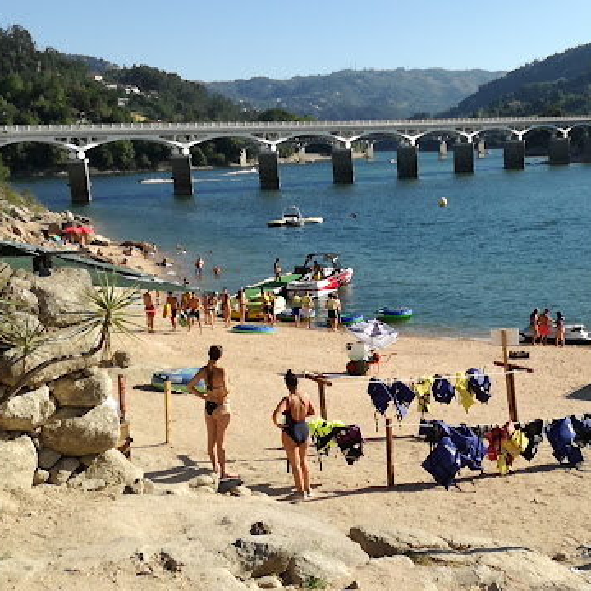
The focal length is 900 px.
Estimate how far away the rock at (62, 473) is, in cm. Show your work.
Opposite edges: (75, 458), (51, 484)
True span ≈ 38.5 cm
Span in the image = √((75 - 51)² + (484 - 458)²) = 35 px
Depth = focal length × true span / span in the image = 900 × 38.5 / 35 = 990.0 cm
